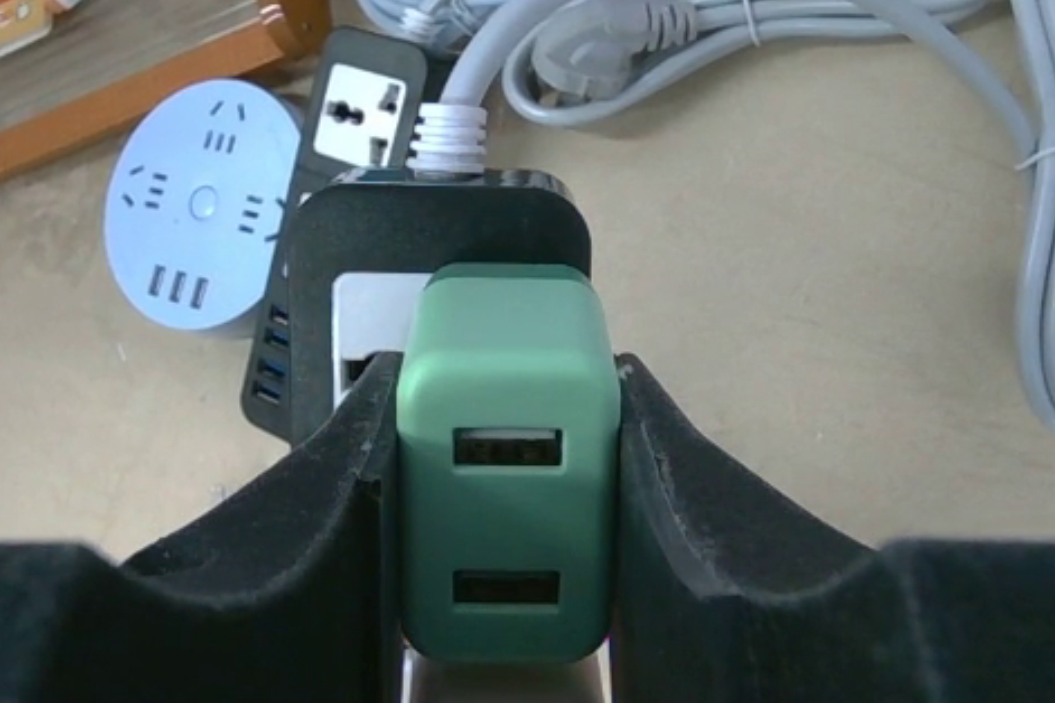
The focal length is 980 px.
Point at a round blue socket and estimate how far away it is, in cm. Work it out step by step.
Pixel: (204, 166)
Edges: (166, 326), (224, 80)
Apparent size = √((224 - 166)² + (326 - 80)²) = 253 px
Physical size ≈ 10.7 cm
Depth = focal length · physical size / apparent size = 980 · 10.7 / 253 = 41.4 cm
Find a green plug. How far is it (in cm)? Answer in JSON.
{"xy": [507, 379], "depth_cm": 10.9}
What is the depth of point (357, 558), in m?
0.080
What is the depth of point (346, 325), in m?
0.153
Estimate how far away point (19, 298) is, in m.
0.482
